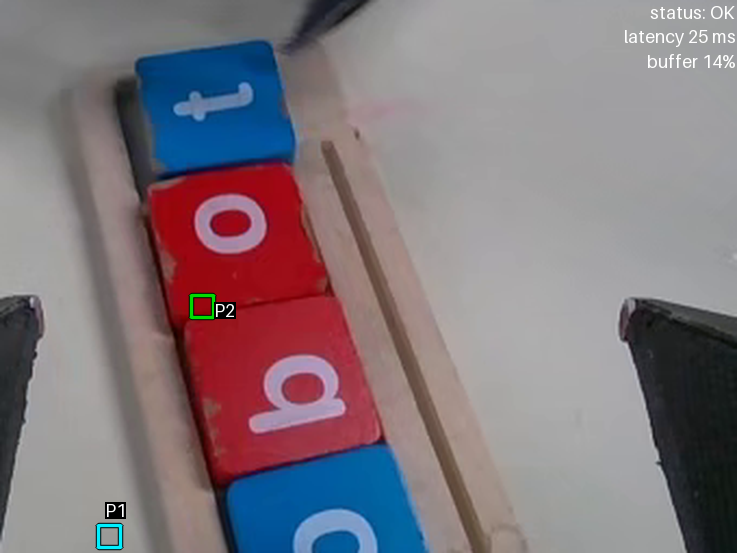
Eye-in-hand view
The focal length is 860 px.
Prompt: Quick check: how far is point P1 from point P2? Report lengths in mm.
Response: Close to 44 millimeters.

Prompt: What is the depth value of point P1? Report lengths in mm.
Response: Roughly 141 millimeters from the viewpoint.

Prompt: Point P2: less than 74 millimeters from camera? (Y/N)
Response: N

